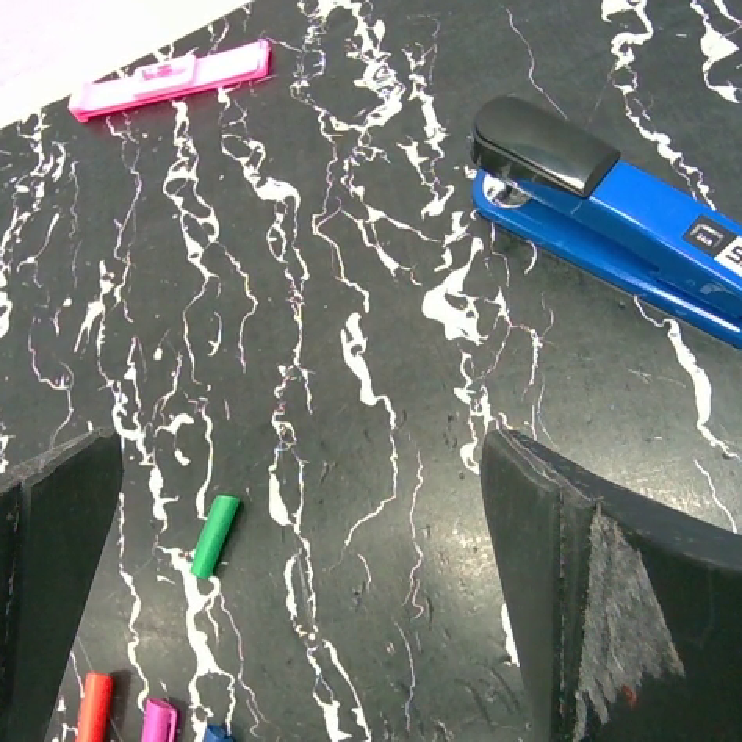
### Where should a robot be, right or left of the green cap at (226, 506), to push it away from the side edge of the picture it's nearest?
left

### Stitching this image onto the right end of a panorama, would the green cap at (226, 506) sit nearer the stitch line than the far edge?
yes

